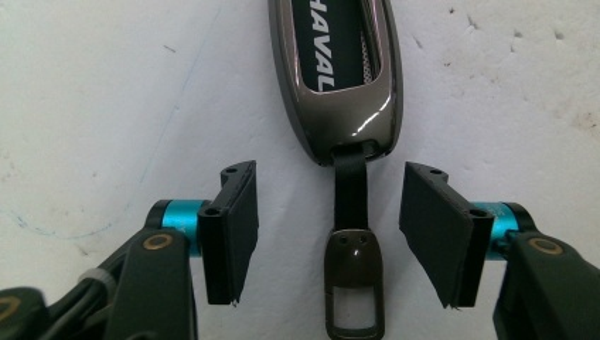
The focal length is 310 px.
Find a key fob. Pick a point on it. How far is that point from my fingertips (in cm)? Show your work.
Where the fingertips would meet: pixel (326, 190), depth ≈ 11.4 cm
Key fob: pixel (336, 51), depth ≈ 10.0 cm
Forward = object depth − fingertip depth = 10.0 − 11.4 = -1.4 cm
Right of the fingertips ≈ 0.2 cm
Down from the fingertips ≈ -4.6 cm
Distance = √(forward² + right² + down²) = √((-1.4)² + 0.2² + (-4.6)²) = 4.8 cm
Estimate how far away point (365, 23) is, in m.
0.10
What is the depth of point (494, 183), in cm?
11.2
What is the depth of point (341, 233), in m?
0.11
